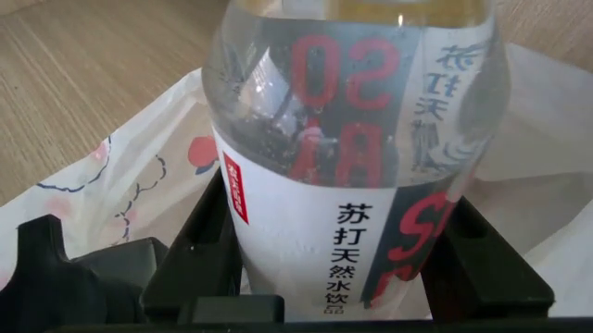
please estimate depth for the surface at [539, 217]
Give it in meters. Round it. Return JSON.
Answer:
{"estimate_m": 0.22}
How much distance separates the camera from the surface at [537, 215], in meters? Round it. Return JSON.
Answer:
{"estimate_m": 0.22}
I need the actual distance from the surface at [57, 42] to the surface at [539, 217], not the on-screen one. Give it in meters. Round it. Return JSON.
Answer:
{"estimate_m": 0.45}
What is the depth value of the surface at [567, 206], in meters? Round it. Return JSON.
Answer:
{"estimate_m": 0.22}
